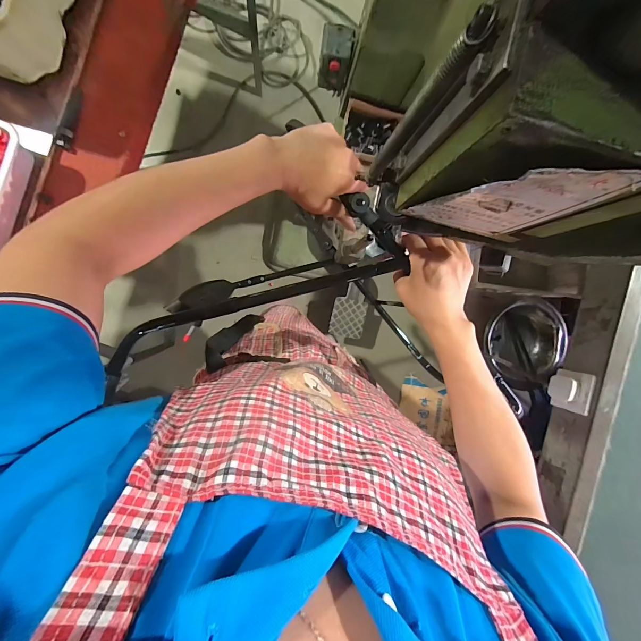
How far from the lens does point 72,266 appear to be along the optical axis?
247 mm

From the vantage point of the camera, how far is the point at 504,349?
1498 millimetres

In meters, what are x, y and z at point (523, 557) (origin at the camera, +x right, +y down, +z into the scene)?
(0.164, 0.191, 0.261)

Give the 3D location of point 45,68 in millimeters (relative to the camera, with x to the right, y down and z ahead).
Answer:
(-440, -404, 519)

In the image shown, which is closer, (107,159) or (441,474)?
(441,474)

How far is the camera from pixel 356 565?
15.4 centimetres

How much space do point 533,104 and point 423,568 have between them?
0.734ft

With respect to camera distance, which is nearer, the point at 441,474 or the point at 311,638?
the point at 311,638

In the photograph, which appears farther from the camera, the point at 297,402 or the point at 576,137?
the point at 297,402

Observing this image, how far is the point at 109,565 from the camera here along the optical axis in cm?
12.7

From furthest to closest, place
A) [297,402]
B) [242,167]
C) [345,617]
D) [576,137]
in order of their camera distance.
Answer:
1. [242,167]
2. [297,402]
3. [345,617]
4. [576,137]

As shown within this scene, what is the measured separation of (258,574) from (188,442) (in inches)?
3.49

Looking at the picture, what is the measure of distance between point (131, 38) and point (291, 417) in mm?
736

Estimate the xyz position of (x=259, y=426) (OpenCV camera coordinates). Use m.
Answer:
(-0.039, 0.068, 0.208)

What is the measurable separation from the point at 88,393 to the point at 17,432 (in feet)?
0.153

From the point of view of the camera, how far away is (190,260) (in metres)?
1.458

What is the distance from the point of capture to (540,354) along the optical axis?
146.0cm

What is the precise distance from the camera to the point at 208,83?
1.328 m

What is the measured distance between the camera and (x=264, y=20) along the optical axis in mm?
1316

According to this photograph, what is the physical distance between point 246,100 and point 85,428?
1487mm

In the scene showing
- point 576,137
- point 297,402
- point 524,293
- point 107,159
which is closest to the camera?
point 576,137

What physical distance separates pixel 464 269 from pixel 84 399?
36.8 cm

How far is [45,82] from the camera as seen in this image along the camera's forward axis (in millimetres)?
564
